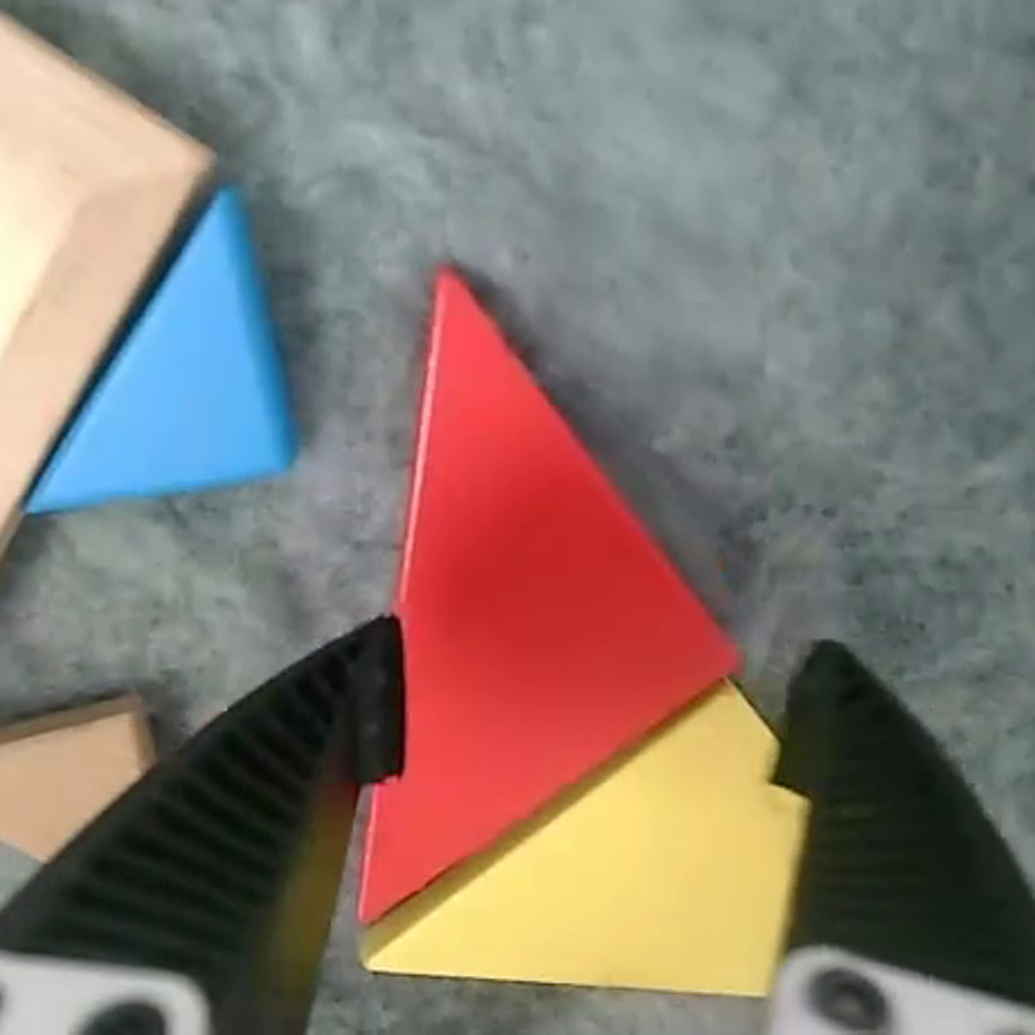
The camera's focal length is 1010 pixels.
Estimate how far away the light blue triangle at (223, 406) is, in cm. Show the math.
True size ≈ 2.4 cm
Endpoints: (118, 342), (292, 448)
Apparent size = √((292 − 118)² + (448 − 342)²) = 204 px
Depth = focal length × true size / apparent size = 1010 × 2.4 / 204 = 11.9 cm
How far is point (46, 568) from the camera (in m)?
0.139
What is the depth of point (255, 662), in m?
0.145
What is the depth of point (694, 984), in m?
0.155
